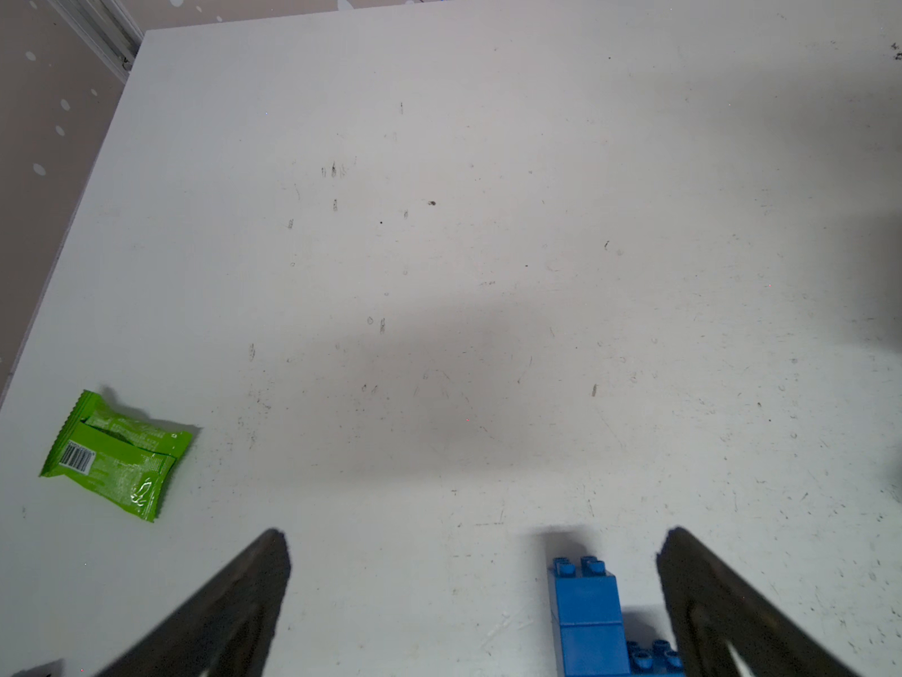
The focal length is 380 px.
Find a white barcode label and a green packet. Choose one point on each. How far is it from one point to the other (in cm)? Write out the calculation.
White barcode label: at (76, 457), depth ≈ 24.6 cm
Green packet: at (110, 452), depth ≈ 24.7 cm
Difference across the image ≈ 2.2 cm
Depth difference = 24.7 - 24.6 = 0.1 cm
Straight-line distance = sqrt(difference across the image^2 + depth difference^2) = sqrt(2.2^2 + 0.1^2) = 2.2 cm
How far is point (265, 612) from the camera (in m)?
0.085
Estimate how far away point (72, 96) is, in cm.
40.7
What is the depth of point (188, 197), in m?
0.340
